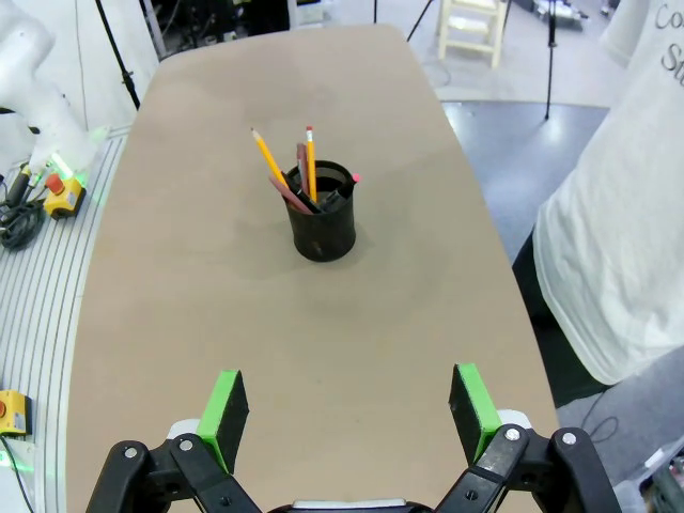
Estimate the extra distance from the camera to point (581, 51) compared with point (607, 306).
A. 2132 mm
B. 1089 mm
A
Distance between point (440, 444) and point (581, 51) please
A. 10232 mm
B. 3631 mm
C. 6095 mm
B
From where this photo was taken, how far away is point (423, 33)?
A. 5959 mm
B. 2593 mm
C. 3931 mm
B
